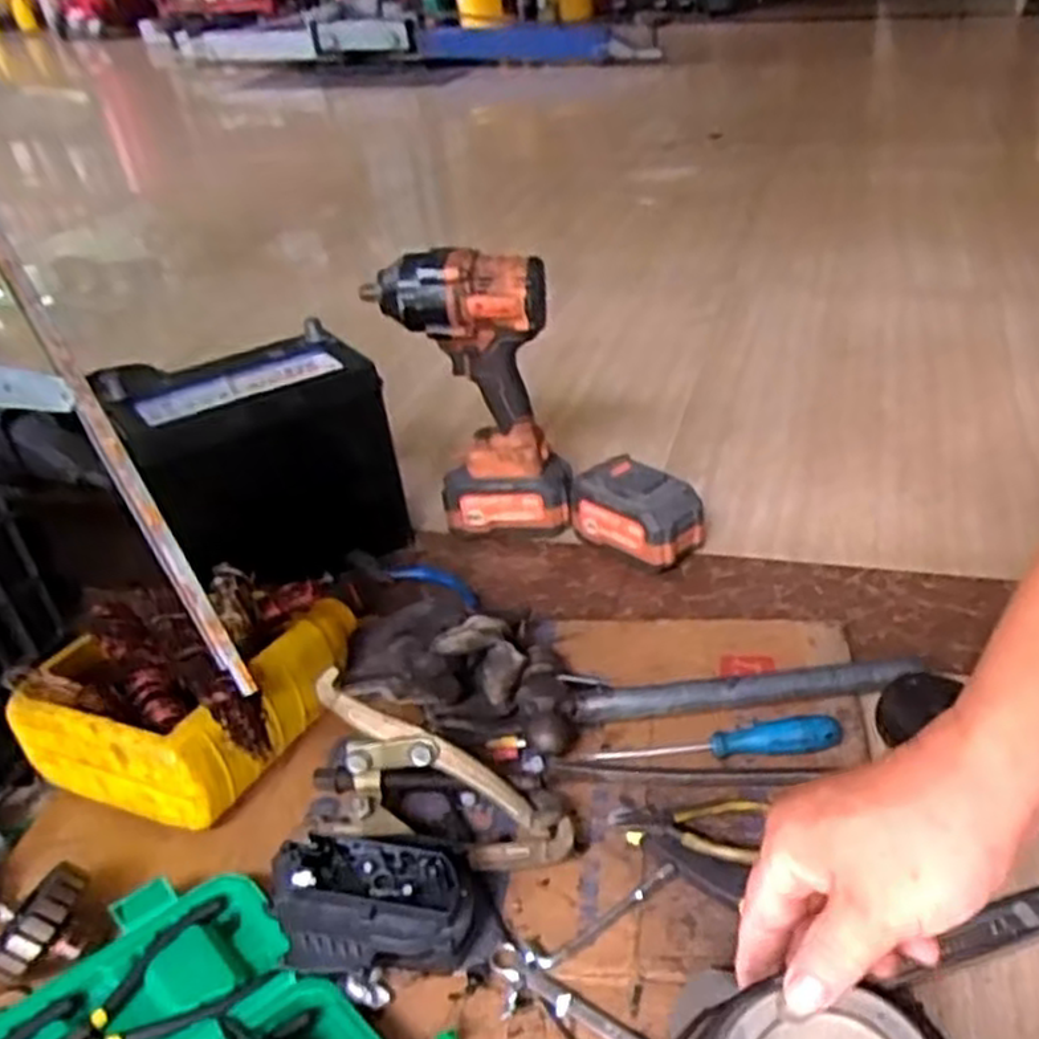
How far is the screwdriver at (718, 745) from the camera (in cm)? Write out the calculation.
Edges: (588, 755), (844, 733)
True span across the line of sight ≈ 19.9 cm
Span in pixels = sqrt((844 - 588)^2 + (755 - 733)^2) = 257 px
Focal length ≈ 950 px
Distance = focal length * true span / span in pixels = 950 * 19.9 / 257 = 73.6 cm
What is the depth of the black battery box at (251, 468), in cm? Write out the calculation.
Edges: (122, 442), (382, 381)
True span across the line of sight ≈ 26.6 cm
Span in pixels = sqrt((382 - 122)^2 + (442 - 381)^2) = 267 px
Distance = focal length * true span / span in pixels = 950 * 26.6 / 267 = 94.6 cm
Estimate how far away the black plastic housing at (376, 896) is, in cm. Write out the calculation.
Edges: (272, 905), (484, 905)
True span across the line of sight ≈ 13.3 cm
Span in pixels = 484 - 272 = 212 px
Distance = focal length * true span / span in pixels = 950 * 13.3 / 212 = 59.6 cm
